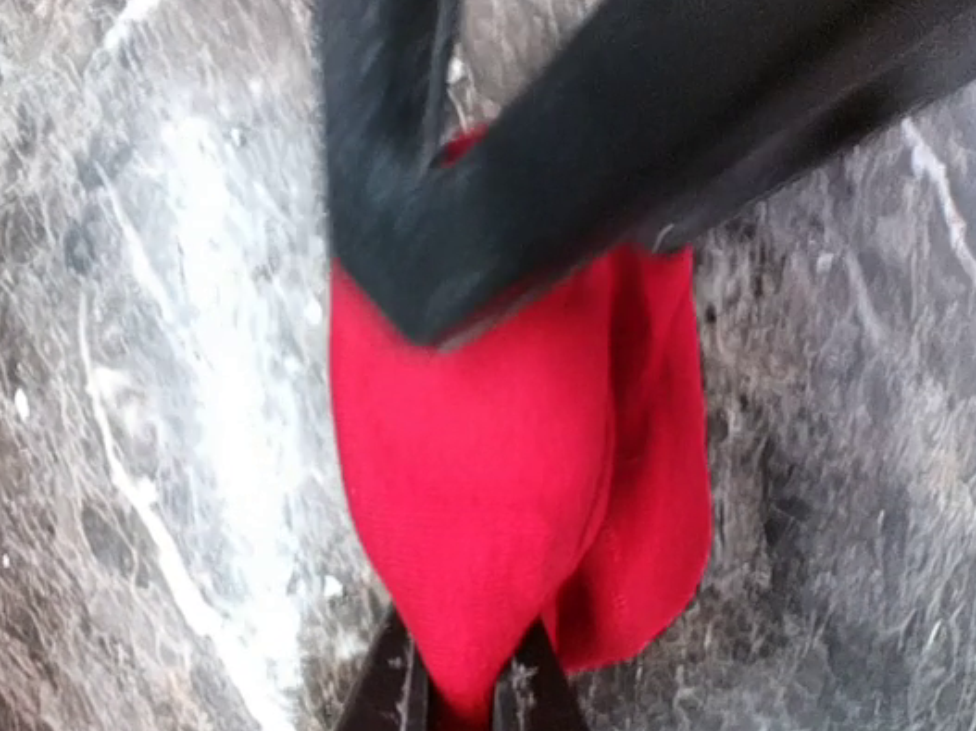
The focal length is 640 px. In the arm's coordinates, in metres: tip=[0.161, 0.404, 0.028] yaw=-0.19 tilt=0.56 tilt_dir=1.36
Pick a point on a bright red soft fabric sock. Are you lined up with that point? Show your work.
Bright red soft fabric sock: at (526, 483)
Where the gripper would land: (449, 573)
Error right in the picture ≈ 0.008 m
Error up in the picture ≈ 0.016 m
Picture right, in the arm's axes = (cos(yaw), sin(yaw)) = (cos(-0.19), sin(-0.19)) = (0.982, -0.189)
Picture up, in the arm's axes = (-sin(yaw), cos(yaw)) = (0.189, 0.982)
Move = error right · picture right + error up · picture up = 0.008 · (0.982, -0.189) + 0.016 · (0.189, 0.982) = (0.011, 0.014) m
New position = tip + move = (0.161, 0.404) + (0.011, 0.014) = (0.172, 0.418) m
Distance to move = √(0.011² + 0.014²) = 0.018 m
Lined up (within 0.02 m)? 0.018 < 0.02, so yes
